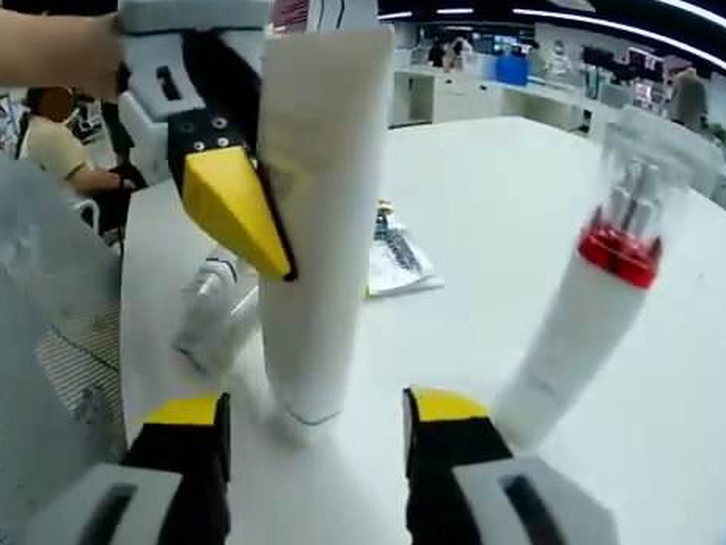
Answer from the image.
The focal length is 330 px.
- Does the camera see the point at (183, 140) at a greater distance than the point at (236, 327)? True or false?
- False
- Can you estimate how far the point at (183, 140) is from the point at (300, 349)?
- About 8.5 cm
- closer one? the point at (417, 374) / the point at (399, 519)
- The point at (399, 519)
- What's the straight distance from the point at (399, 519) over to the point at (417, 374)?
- About 9.5 cm
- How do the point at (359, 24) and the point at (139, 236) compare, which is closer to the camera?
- The point at (139, 236)
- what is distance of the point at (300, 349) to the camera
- About 11.8 cm
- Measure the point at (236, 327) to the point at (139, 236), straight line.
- About 25.8 cm
